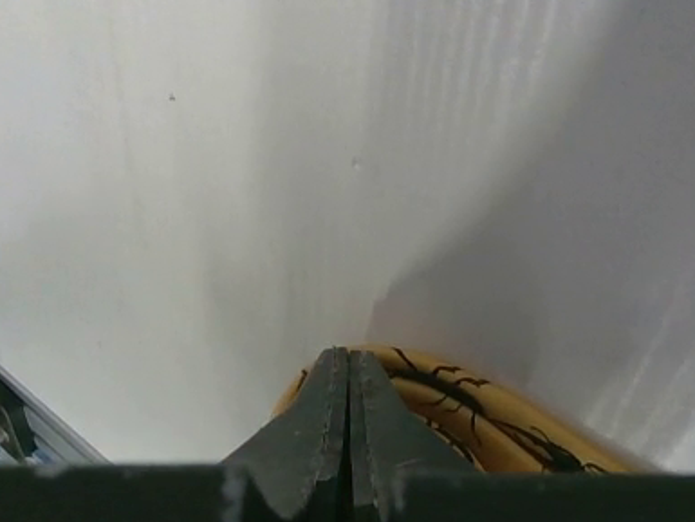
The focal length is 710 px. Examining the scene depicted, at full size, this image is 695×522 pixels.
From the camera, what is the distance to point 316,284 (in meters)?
0.181

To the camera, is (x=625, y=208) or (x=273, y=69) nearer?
(x=625, y=208)

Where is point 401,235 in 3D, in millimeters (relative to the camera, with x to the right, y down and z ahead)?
(12, -5, 155)

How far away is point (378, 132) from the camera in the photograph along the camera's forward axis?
0.476ft

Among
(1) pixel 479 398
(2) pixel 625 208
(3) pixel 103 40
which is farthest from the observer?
(3) pixel 103 40

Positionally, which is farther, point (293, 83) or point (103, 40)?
point (103, 40)

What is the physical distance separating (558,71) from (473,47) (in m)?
0.016

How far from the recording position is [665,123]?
10.9 centimetres

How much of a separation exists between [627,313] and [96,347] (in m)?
0.229

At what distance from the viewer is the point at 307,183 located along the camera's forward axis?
0.542ft

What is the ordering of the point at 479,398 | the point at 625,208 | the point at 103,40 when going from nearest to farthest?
the point at 625,208 → the point at 479,398 → the point at 103,40

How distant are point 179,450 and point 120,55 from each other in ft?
0.573

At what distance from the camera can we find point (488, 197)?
0.446 feet

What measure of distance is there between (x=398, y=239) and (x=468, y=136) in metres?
0.033

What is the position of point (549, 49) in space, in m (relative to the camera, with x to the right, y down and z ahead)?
(0.033, -0.034, 0.115)

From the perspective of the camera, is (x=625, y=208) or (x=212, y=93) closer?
(x=625, y=208)

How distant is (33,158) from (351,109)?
148 millimetres

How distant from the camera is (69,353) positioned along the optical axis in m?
0.317

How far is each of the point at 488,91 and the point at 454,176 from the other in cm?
2.0

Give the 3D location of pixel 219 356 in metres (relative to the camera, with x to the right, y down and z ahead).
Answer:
(-0.042, 0.032, 0.231)

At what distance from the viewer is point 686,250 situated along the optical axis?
116 mm

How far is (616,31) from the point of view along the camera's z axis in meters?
0.107

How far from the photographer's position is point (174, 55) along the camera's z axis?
0.173 meters
